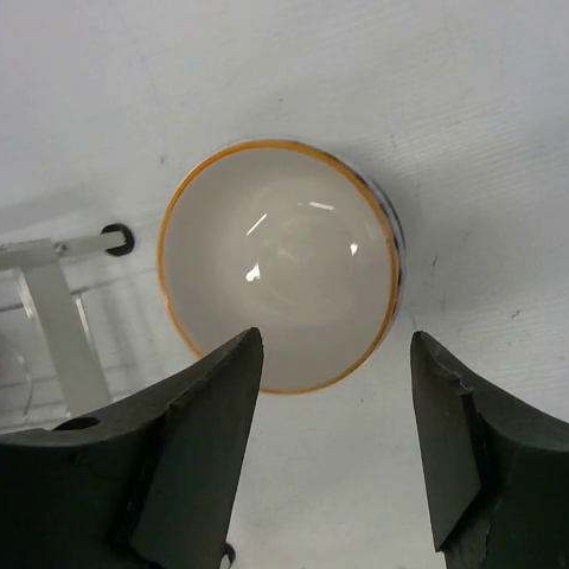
(1) After going 20 cm forward, am I still short of the dish rack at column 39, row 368? Return a boolean.
Solution: False
(2) How far should the hand move laterally to line up with the dish rack? (in cm) Digits only. Positive means right.
Solution: -25
